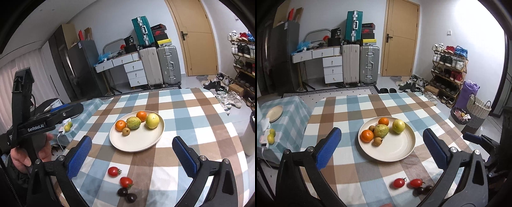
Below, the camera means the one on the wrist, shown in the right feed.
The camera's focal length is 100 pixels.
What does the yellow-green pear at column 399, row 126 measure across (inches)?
1.9

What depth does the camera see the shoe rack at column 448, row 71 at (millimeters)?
1386

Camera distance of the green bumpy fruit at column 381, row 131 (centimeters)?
31.1

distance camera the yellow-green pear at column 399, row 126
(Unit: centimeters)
33.4

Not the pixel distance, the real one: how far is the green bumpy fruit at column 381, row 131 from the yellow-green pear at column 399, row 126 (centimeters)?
6.6

